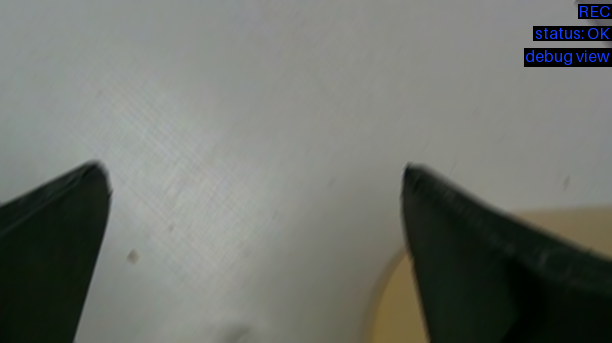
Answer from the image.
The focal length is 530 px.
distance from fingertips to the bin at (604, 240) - 8.0in.
